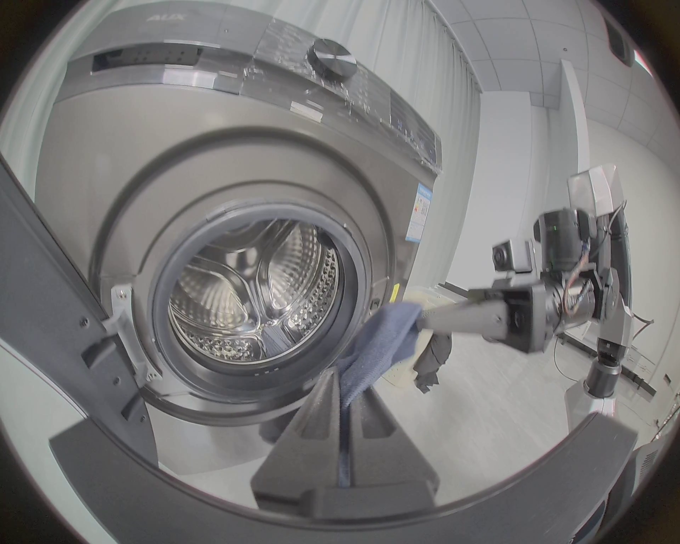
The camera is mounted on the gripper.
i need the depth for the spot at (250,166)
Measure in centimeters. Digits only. 15.6
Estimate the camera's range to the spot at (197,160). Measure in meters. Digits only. 0.123
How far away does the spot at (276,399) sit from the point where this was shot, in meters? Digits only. 0.285
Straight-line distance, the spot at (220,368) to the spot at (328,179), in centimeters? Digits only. 34.4
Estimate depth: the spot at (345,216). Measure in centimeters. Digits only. 24.9
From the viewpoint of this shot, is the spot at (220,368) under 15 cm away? No
